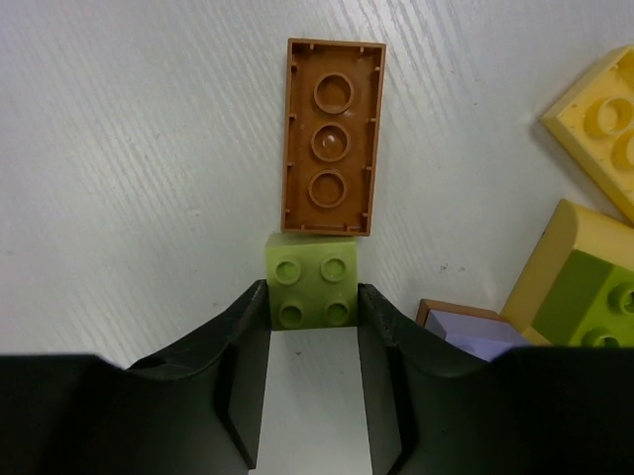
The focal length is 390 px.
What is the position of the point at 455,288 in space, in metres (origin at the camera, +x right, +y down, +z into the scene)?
(0.056, 0.021, 0.154)

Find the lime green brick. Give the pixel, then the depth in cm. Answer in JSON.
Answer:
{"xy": [312, 293], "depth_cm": 13.5}

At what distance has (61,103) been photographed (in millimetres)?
136

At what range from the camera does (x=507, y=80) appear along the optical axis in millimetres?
136

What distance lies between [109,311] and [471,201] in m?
0.147

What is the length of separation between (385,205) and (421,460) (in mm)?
96

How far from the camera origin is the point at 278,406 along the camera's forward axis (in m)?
0.165

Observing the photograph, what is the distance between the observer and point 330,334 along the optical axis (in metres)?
0.158

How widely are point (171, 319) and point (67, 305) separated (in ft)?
0.136

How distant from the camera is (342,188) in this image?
0.451ft

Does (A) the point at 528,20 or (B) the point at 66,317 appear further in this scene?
(B) the point at 66,317

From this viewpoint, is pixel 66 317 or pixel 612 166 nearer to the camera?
pixel 612 166

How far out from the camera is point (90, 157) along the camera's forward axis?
0.461 feet

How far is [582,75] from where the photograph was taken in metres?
0.135

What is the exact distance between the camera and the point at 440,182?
144 millimetres

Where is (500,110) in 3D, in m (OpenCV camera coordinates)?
(0.067, -0.045, 0.138)

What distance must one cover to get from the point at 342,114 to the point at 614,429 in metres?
0.117

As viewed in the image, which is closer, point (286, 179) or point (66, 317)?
point (286, 179)

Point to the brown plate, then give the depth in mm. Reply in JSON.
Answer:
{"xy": [334, 135], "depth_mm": 134}

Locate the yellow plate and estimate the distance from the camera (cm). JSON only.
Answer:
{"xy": [599, 113], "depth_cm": 12.7}
